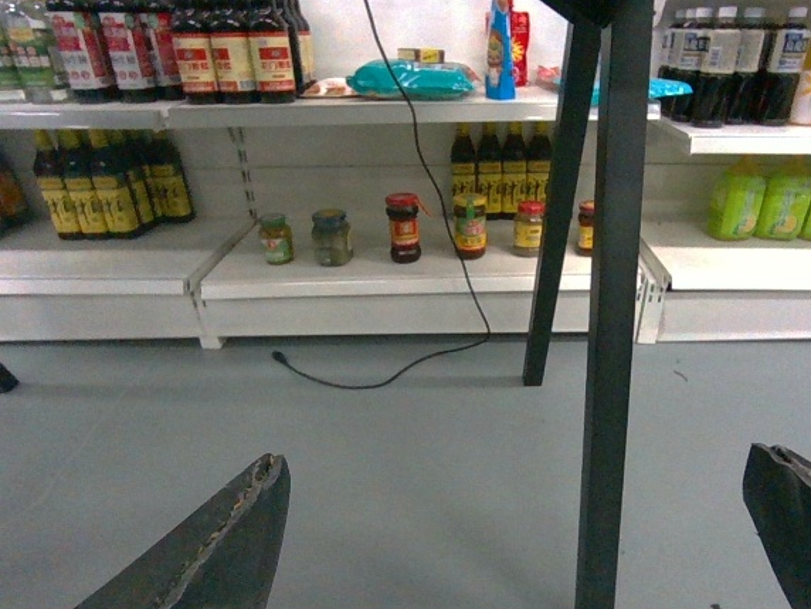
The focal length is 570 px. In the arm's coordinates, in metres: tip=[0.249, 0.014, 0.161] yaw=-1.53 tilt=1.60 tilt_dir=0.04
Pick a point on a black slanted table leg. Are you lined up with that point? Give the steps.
Black slanted table leg: at (625, 44)
Spot straight below the gripper: below the image
Gap right in the image ≈ 0.105 m
Gap up in the image ≈ 0.399 m
Image right, in the arm's axes = (cos(yaw), sin(yaw)) = (cos(-1.53), sin(-1.53)) = (0.041, -0.999)
Image up, in the arm's axes = (-sin(yaw), cos(yaw)) = (0.999, 0.041)
Move = gap right · image right + gap up · image up = 0.105 · (0.041, -0.999) + 0.399 · (0.999, 0.041) = (0.403, -0.089) m
Goal = tip + move = (0.249, 0.014) + (0.403, -0.089) = (0.652, -0.075) m
Distance to move = √(0.403² + (-0.089)²) = 0.413 m
Lined up (within 0.02 m)? 0.413 ≥ 0.02, so no
